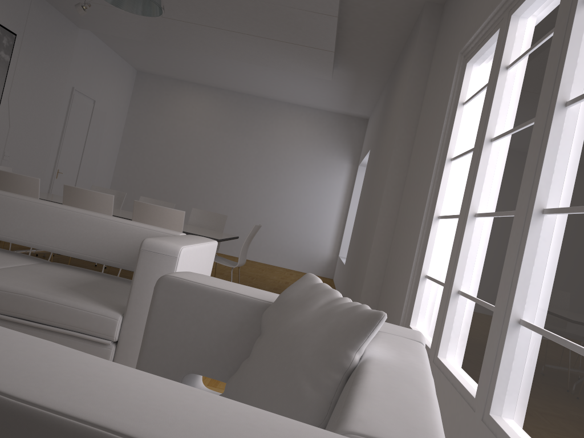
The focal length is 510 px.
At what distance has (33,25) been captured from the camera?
277 inches

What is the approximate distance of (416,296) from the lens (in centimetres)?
344

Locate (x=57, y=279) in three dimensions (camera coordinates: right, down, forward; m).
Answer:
(-1.16, 0.35, 2.50)

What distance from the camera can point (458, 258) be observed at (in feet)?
8.73

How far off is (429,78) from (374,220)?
1.53m

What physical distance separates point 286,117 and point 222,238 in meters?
6.25

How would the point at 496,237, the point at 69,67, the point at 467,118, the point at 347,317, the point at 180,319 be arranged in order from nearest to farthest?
1. the point at 347,317
2. the point at 180,319
3. the point at 496,237
4. the point at 467,118
5. the point at 69,67

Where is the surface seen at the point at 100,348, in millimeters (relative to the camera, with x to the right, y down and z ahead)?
(-818, 599, 2157)

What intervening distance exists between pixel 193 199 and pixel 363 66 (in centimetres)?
509

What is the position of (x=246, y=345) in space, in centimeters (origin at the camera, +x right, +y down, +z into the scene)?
(-12, 38, 139)

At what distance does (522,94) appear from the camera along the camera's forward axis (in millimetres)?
2365

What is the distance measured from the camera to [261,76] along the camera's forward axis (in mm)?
9321

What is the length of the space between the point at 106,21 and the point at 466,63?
5.93 metres

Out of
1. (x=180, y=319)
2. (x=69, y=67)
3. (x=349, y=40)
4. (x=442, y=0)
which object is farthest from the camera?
(x=69, y=67)

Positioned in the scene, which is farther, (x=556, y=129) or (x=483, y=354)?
(x=483, y=354)

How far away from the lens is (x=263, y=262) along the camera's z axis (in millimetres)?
10860

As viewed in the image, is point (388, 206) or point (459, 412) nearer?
point (459, 412)

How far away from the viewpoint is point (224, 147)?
1099 centimetres

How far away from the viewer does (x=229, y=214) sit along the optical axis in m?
10.9

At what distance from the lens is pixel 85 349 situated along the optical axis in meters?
2.16

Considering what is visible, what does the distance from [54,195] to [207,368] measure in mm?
5219

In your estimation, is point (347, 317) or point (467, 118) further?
point (467, 118)

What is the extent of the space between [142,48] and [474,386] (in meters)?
8.67
